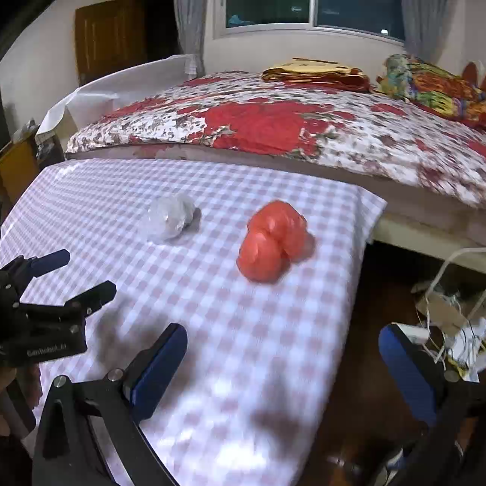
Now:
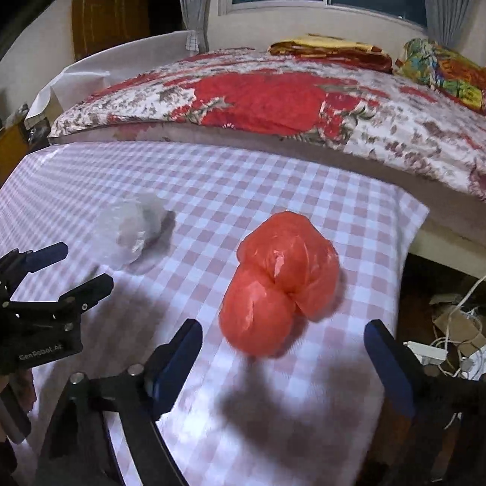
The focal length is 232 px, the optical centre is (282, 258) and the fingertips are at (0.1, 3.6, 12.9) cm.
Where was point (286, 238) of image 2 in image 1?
[275, 213]
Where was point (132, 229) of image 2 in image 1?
[175, 214]
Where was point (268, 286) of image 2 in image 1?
[266, 236]
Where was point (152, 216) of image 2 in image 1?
[187, 208]
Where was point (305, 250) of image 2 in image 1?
[287, 218]
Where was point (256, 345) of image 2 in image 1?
[260, 272]
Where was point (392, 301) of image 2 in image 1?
[348, 255]
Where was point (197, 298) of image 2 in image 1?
[221, 255]
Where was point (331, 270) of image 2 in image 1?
[302, 229]
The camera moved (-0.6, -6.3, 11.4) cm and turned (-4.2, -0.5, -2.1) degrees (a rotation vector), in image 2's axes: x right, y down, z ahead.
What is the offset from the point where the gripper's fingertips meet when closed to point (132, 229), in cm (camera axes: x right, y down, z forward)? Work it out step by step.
Match in image 1: (175, 214)
Lens distortion: too large to triangulate
Estimated depth ≈ 17.8 cm
Right of the camera ≈ -13.7 cm
Down from the camera ≈ -2.7 cm
From the fingertips = (right, down, depth) - fingertips = (-13.7, -2.7, 17.8) - (0.1, 3.6, 12.9) = (-13.8, -6.3, 4.9) cm
Would the fingertips close on that exact spot? no
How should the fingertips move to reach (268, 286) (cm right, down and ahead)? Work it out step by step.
Match in image 1: (266, 236)
Lens distortion: small
Without the rotation = (266, 236) rotated by (4.2, 0.5, 2.1) degrees = (269, 218)
Disparity in y = 218 - 286 = -68 px
Pixels from centre = 218 - 258 = -40 px
Depth = (focal length · move down - pixels from centre · move ahead) / disparity = (232 · (-6.3) - (-40) · 11.4) / (-68) = (-1461.6 - (-456)) / (-68) = -1005.6 / (-68) = 14.8 cm
Right of the camera = (x - centre x) · depth / focal length = (268 - 282) · 14.8 / 232 = -0.9 cm
Down from the camera = (y - centre y) · depth / focal length = (286 - 258) · 14.8 / 232 = 1.8 cm
From the fingertips = (right, down, depth) - fingertips = (-0.9, 1.8, 14.8) - (0.1, 3.6, 12.9) = (-1.0, -1.8, 1.9) cm
Would the fingertips close on that exact spot? no
